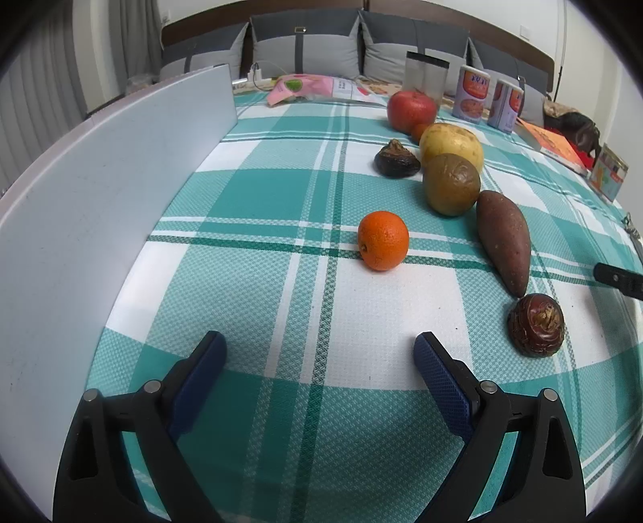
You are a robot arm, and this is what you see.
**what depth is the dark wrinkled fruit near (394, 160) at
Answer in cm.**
The depth is 19.1 centimeters.

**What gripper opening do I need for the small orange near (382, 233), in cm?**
Somewhere near 2.8 centimeters.

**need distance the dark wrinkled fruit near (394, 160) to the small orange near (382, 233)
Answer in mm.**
Straight line: 103 millimeters.

